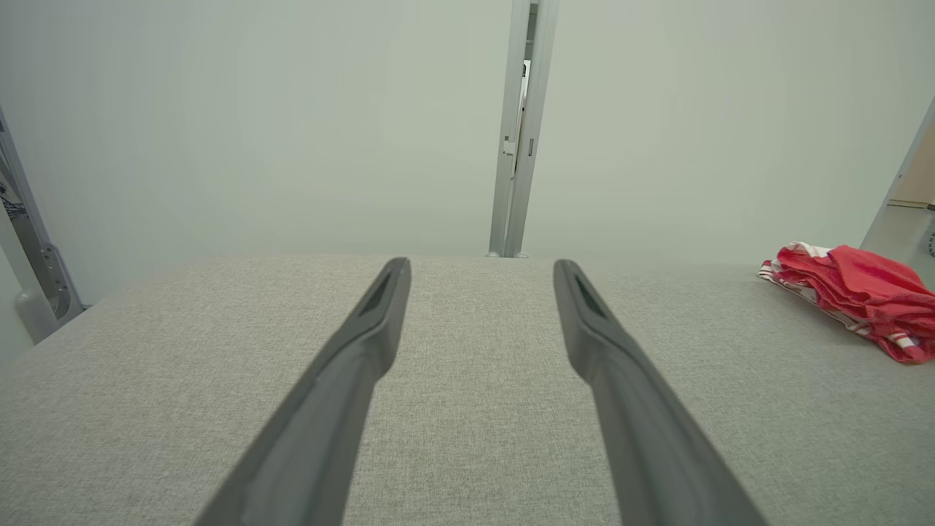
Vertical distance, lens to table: 0.228 m
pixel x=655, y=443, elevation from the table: 0.171 m
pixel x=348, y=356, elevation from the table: 0.175 m
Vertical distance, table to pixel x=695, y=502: 0.171 m
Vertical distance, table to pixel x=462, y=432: 0.000 m
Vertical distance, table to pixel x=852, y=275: 0.055 m
